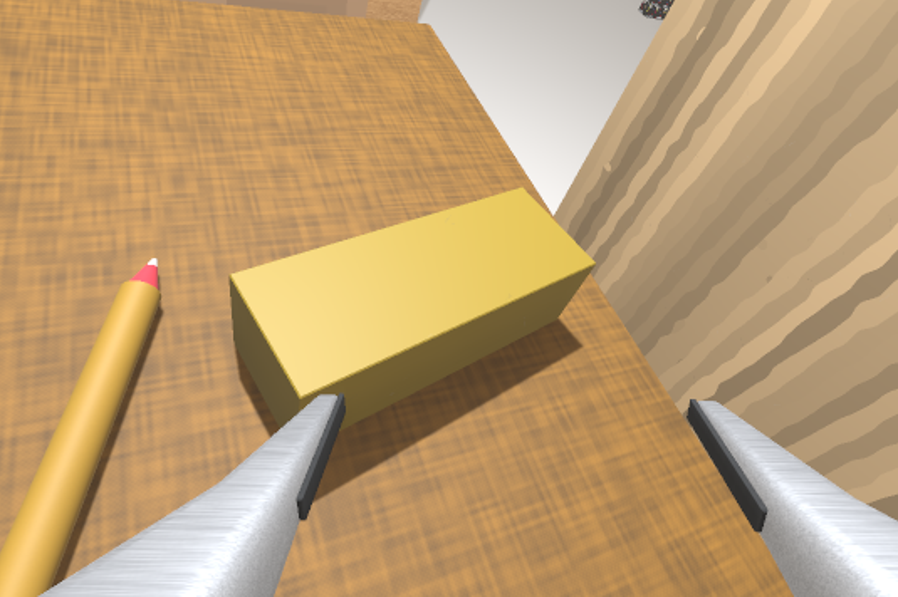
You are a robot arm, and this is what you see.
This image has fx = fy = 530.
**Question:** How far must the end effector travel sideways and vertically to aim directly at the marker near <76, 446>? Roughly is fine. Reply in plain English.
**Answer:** Relative to where the gripper currently aims, the marker near <76, 446> lies 5 inches left and 2 inches down.

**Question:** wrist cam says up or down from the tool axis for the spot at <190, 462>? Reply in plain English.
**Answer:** In image space, the end effector points at the spot at <190, 462> after moving down.

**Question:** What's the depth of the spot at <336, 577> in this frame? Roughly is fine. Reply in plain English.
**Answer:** Looking through the camera, the spot at <336, 577> is about 7 inches away.

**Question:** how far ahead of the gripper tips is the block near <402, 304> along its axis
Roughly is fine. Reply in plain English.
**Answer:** The remaining forward travel before the fingers are even with the block near <402, 304> is 3 inches.

